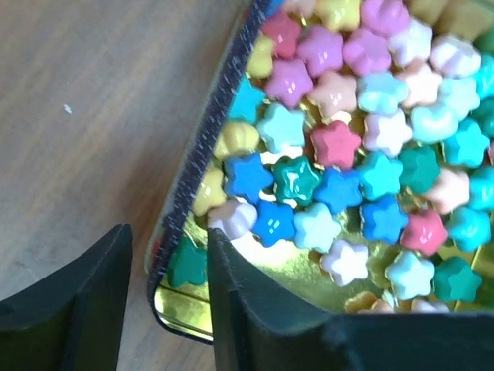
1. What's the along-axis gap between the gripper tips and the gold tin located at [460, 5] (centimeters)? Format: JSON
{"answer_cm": 8.4}
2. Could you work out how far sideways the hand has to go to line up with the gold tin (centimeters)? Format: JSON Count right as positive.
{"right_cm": 12.7}
